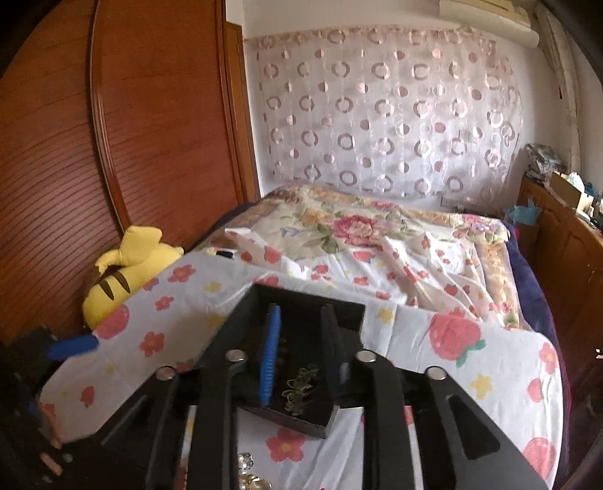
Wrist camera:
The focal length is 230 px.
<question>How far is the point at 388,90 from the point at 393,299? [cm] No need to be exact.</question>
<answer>about 161 centimeters</answer>
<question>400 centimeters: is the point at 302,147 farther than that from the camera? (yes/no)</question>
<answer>no</answer>
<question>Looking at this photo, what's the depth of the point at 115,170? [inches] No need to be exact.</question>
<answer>about 23 inches</answer>
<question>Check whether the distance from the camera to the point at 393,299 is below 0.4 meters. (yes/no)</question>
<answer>no</answer>
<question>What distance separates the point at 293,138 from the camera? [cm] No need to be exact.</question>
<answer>about 189 centimeters</answer>
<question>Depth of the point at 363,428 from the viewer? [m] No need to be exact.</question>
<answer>about 0.16 meters</answer>
